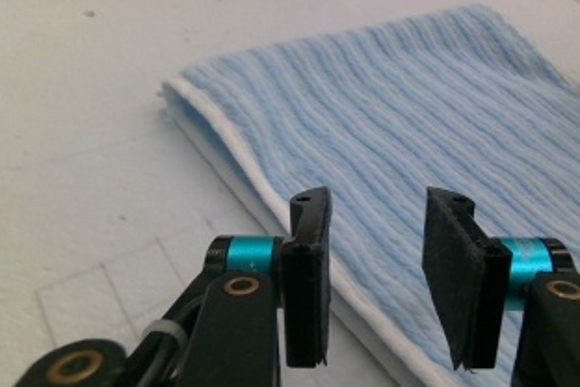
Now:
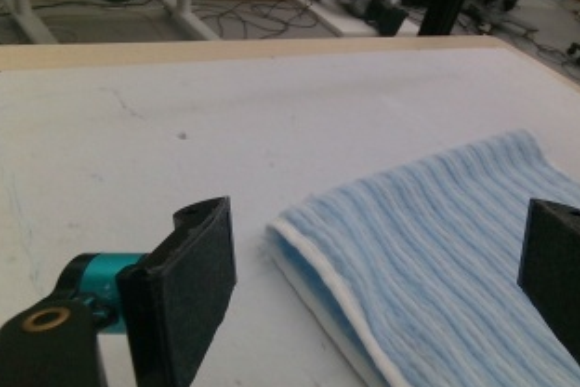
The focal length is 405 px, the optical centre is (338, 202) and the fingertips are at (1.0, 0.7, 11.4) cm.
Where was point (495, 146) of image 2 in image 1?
[439, 19]
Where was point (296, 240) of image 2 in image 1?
[187, 92]
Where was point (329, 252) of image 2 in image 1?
[221, 100]
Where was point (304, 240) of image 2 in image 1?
[196, 92]
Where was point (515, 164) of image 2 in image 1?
[460, 40]
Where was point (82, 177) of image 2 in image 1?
out of view
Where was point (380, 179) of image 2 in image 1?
[297, 44]
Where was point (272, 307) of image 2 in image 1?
[168, 157]
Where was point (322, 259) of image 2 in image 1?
[213, 107]
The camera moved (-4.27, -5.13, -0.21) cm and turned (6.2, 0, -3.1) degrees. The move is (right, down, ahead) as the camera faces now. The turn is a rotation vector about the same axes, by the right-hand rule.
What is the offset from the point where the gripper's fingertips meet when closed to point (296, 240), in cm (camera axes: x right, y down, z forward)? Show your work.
Same point in image 1: (187, 92)
Lens distortion: small
With the camera's turn undone = (187, 92) rotated by (-6.2, 0, 3.1) degrees = (195, 130)
Parallax in y = 130 - 240 = -110 px
Pixels from centre = 130 - 202 = -72 px
Depth = (focal length * move down - pixels from centre * move ahead) / parallax = (405 * (-5.13) - (-72) * (-0.21)) / (-110) = (-2077.65 - 15.12) / (-110) = -2092.77 / (-110) = 19.0 cm
Right of the camera = (x - centre x) * depth / focal length = (296 - 338) * 19.0 / 405 = -2.0 cm
Down from the camera = (y - centre y) * depth / focal length = (240 - 202) * 19.0 / 405 = 1.8 cm
Offset = (right, down, depth) - fingertips = (-2.0, 1.8, 19.0) - (1.0, 0.7, 11.4) = (-3.0, 1.1, 7.6) cm
Is that point where the fingertips would close? no
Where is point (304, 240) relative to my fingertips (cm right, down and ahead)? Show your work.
Same point in image 1: (196, 92)
Lens distortion: small
With the camera's turn undone = (196, 92) rotated by (-6.2, 0, 3.1) degrees = (204, 131)
Parallax in y = 131 - 240 = -109 px
Pixels from centre = 131 - 202 = -71 px
Depth = (focal length * move down - pixels from centre * move ahead) / parallax = (405 * (-5.13) - (-71) * (-0.21)) / (-109) = (-2077.65 - 14.91) / (-109) = -2092.56 / (-109) = 19.2 cm
Right of the camera = (x - centre x) * depth / focal length = (304 - 338) * 19.2 / 405 = -1.6 cm
Down from the camera = (y - centre y) * depth / focal length = (240 - 202) * 19.2 / 405 = 1.8 cm
Offset = (right, down, depth) - fingertips = (-1.6, 1.8, 19.2) - (1.0, 0.7, 11.4) = (-2.6, 1.1, 7.8) cm
Is that point where the fingertips would close? no
